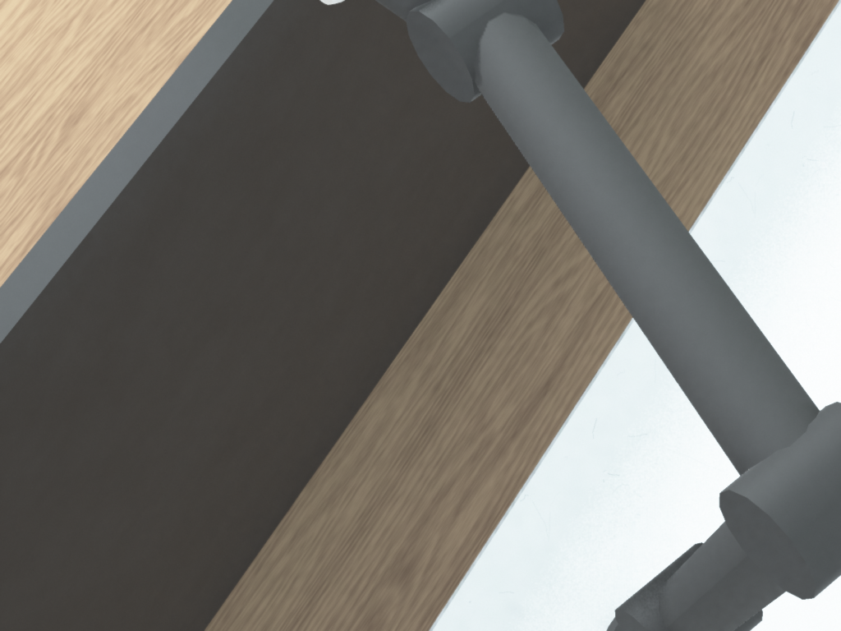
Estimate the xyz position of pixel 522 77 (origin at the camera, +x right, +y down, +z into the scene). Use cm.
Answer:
(4.7, -10.9, 80.6)

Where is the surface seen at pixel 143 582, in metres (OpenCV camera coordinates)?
(-0.225, 0.216, 1.421)

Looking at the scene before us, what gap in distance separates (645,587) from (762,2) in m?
1.21

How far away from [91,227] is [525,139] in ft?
0.90

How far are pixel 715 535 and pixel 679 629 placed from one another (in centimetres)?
11.5

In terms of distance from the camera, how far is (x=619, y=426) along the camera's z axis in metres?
1.11

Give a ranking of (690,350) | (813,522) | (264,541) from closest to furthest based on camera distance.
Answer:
(813,522), (690,350), (264,541)

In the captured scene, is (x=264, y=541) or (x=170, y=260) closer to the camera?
(x=170, y=260)

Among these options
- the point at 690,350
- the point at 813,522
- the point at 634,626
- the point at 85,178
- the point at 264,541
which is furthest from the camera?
the point at 85,178

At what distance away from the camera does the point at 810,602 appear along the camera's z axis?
1.06m

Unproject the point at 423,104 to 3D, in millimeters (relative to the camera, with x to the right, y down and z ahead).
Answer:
(2, -168, 1402)

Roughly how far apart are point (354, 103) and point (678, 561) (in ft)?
1.52

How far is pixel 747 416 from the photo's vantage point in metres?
0.68

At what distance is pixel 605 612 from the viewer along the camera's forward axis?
1.06 meters

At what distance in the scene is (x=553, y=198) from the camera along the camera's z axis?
787mm

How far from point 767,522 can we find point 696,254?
0.13 m

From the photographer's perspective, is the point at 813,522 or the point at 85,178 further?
the point at 85,178

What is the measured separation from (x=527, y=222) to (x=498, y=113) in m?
1.07

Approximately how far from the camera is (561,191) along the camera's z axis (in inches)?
30.56

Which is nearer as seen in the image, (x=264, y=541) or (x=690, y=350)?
(x=690, y=350)

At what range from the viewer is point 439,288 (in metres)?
1.83

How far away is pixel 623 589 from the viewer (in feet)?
3.50

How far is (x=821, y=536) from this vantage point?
0.65 metres
